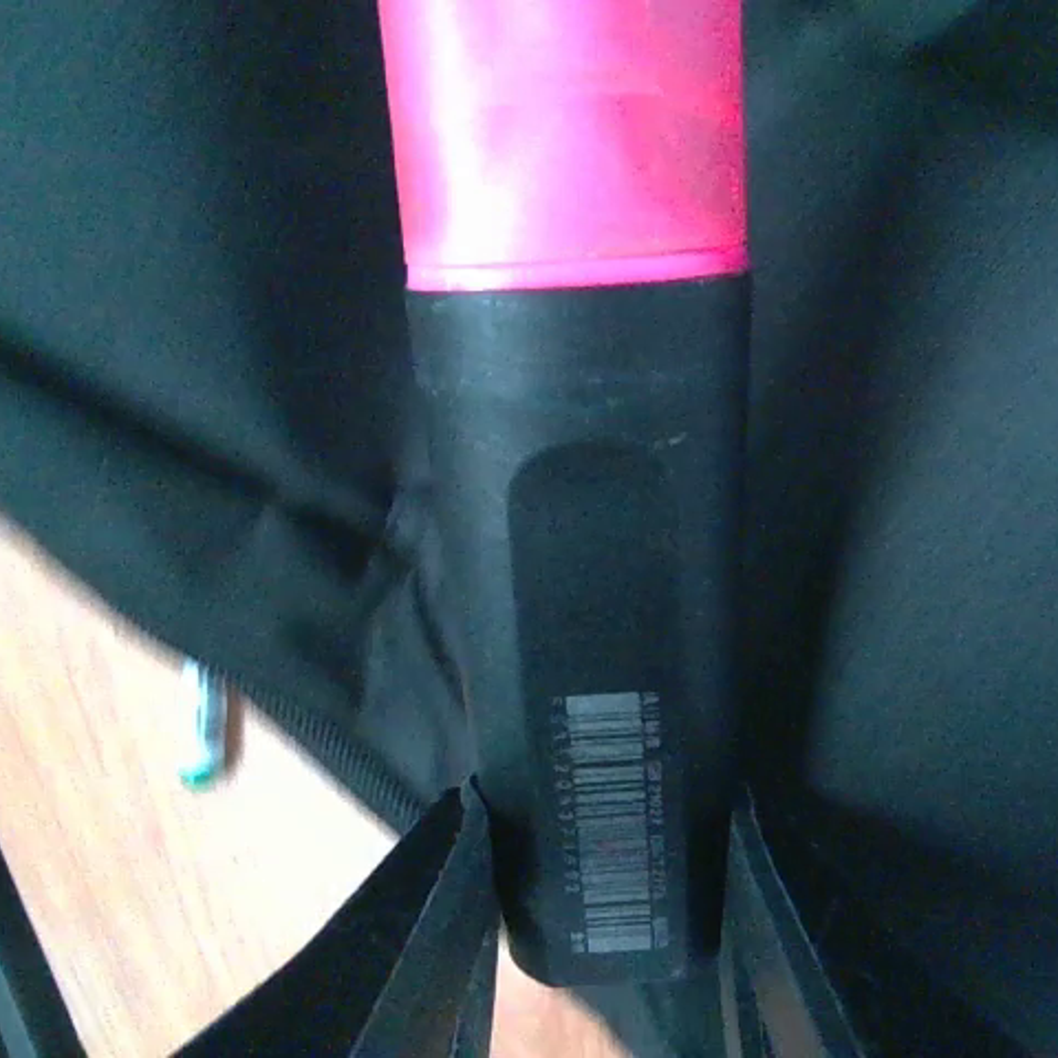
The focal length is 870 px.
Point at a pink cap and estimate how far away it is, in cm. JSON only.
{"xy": [569, 131], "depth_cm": 5.9}
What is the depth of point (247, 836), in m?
0.238
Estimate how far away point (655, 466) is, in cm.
6.8
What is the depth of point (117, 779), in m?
0.244
